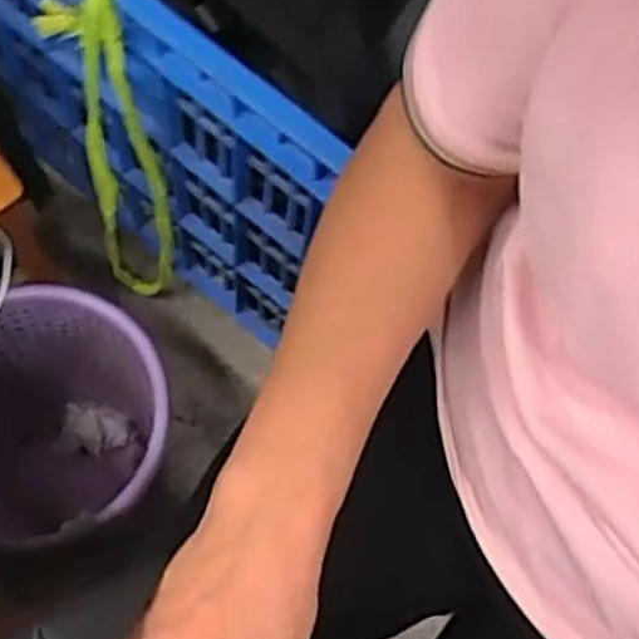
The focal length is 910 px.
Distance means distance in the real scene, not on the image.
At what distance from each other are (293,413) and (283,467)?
25 millimetres

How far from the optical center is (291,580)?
1.250 feet

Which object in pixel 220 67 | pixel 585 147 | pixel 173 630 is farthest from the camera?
pixel 220 67

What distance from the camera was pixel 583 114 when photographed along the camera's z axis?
0.959 ft

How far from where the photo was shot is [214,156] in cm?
84.4

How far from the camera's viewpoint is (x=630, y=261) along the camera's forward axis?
30.6cm

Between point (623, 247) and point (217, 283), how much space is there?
84.9 centimetres

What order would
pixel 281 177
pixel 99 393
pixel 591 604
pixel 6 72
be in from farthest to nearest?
1. pixel 99 393
2. pixel 6 72
3. pixel 281 177
4. pixel 591 604

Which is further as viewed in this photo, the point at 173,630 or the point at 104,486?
the point at 104,486

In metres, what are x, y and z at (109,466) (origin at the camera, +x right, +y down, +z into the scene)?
(-0.269, 0.189, 1.144)

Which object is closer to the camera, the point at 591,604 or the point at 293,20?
the point at 591,604

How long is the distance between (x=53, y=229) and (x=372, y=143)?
0.874 m

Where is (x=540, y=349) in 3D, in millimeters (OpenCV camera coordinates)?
(90, 13, 379)

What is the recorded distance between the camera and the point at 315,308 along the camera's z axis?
0.422m

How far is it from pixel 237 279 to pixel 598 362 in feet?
2.407

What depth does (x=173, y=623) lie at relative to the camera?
0.372m

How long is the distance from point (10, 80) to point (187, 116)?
33.8 centimetres

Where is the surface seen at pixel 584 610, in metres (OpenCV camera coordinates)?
(0.125, 0.138, 0.434)

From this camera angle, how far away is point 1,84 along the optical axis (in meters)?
1.033

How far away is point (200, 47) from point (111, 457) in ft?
2.026

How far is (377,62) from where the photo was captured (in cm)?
77.9

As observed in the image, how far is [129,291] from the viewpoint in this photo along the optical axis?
46.75 inches

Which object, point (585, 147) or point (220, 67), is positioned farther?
point (220, 67)
